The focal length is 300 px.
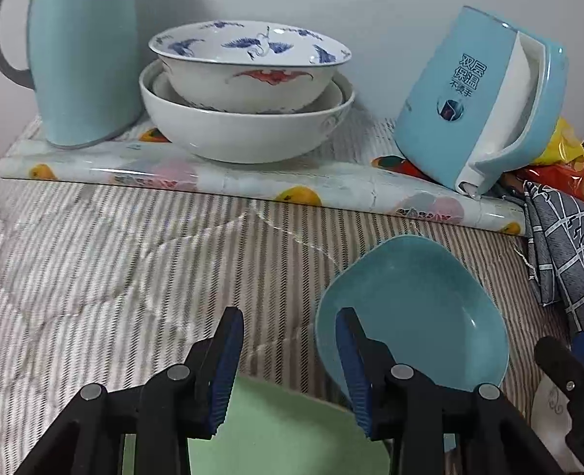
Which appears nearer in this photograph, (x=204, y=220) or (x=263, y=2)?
(x=204, y=220)

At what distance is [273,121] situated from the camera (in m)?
0.187

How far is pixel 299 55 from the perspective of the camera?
0.281 metres

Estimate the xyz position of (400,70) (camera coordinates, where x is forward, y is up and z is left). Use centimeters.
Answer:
(33.4, 22.2, -14.5)

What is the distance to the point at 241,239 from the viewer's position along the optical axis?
0.736ft

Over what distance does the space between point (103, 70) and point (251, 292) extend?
0.805 feet

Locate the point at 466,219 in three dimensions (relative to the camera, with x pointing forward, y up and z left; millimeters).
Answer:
(262, 18, -174)

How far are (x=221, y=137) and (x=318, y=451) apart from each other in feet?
0.672

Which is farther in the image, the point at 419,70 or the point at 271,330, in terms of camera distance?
the point at 419,70

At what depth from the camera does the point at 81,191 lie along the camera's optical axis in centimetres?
22.1

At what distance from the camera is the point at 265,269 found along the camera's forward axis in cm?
21.4

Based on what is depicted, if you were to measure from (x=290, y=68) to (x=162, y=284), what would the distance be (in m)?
0.172

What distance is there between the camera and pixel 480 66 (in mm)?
206

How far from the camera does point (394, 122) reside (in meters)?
0.377

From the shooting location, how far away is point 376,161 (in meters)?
0.313

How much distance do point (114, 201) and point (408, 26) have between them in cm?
38.2

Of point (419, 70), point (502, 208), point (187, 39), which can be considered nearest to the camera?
point (187, 39)

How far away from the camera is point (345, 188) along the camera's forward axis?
0.801 feet

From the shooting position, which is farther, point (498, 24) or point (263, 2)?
point (263, 2)

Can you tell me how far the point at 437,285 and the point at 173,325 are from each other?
0.652ft

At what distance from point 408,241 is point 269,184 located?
0.387ft

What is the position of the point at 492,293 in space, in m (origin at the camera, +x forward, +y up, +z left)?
(0.239, -0.053, -0.194)

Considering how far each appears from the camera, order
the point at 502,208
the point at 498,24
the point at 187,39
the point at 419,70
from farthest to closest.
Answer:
the point at 419,70 > the point at 502,208 > the point at 187,39 > the point at 498,24
